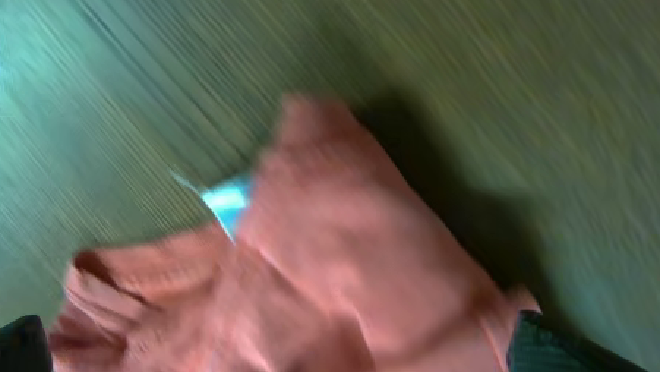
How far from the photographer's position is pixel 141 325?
0.213 m

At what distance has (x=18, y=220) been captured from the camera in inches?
8.82

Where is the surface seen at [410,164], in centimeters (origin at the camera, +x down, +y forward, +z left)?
(-0.8, 17.2, -2.8)

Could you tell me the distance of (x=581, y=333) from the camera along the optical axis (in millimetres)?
176

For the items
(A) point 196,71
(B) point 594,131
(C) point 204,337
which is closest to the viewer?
(B) point 594,131

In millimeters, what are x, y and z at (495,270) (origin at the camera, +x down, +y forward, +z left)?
(30, 177, -58)

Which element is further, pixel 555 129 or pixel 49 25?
pixel 49 25

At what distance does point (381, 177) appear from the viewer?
0.497ft

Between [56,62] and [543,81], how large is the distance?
0.190 meters

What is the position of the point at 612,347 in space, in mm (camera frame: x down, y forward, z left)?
(56, 176, -97)

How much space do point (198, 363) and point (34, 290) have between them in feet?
0.336

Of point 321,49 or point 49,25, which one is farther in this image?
point 49,25

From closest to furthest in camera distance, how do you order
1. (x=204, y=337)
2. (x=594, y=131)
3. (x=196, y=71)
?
(x=594, y=131) → (x=196, y=71) → (x=204, y=337)

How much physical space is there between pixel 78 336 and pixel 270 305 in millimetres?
112

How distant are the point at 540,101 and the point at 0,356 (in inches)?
6.19

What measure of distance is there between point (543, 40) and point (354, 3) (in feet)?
0.199

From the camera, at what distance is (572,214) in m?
0.165

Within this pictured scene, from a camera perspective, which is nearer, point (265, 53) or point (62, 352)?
point (265, 53)

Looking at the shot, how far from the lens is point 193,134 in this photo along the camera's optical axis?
188mm

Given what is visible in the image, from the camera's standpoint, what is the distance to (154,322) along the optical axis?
0.209 meters

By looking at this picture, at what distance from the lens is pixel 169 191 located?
199mm

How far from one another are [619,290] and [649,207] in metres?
0.030

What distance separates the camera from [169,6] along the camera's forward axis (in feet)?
0.575
